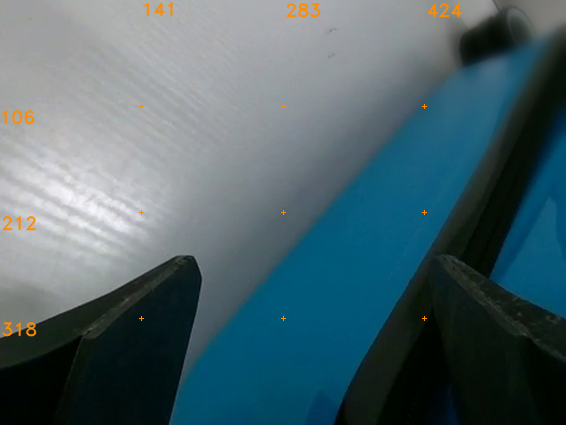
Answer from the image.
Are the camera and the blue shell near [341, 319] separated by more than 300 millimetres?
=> No
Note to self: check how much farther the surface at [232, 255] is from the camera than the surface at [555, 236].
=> About 79 millimetres
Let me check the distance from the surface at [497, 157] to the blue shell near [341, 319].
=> About 88 millimetres
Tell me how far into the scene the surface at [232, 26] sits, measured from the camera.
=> About 251 millimetres
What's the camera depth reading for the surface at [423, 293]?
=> About 148 millimetres
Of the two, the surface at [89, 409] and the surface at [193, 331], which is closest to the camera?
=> The surface at [89, 409]
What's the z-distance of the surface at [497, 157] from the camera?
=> About 187 millimetres
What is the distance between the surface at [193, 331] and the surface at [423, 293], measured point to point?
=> About 111 millimetres
